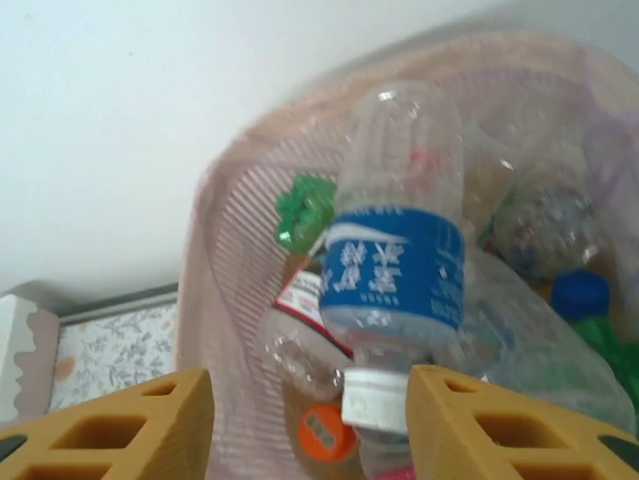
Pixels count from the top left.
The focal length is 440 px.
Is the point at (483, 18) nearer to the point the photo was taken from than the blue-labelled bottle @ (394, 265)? no
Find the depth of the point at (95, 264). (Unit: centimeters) about 64.5 centimeters
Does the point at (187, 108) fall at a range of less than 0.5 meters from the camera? yes
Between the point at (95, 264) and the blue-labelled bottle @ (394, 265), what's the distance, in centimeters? about 59.6 centimeters
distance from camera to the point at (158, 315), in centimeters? about 64.8 centimeters
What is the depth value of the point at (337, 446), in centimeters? about 23.5 centimeters
